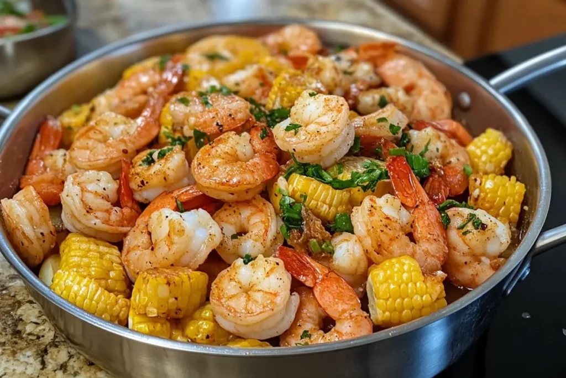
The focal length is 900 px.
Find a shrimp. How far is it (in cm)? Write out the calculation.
Position in the image: (399, 222)
Endpoints: (387, 159), (429, 272)
Size in pixels = √((429 - 387)² + (272 - 159)²) = 121 px
True size ≈ 6.5 cm
Depth = focal length · true size / size in pixels = 900 · 6.5 / 121 = 48.3 cm
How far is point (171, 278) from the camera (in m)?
0.450
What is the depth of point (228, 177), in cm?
47.9
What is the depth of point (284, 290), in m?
0.444
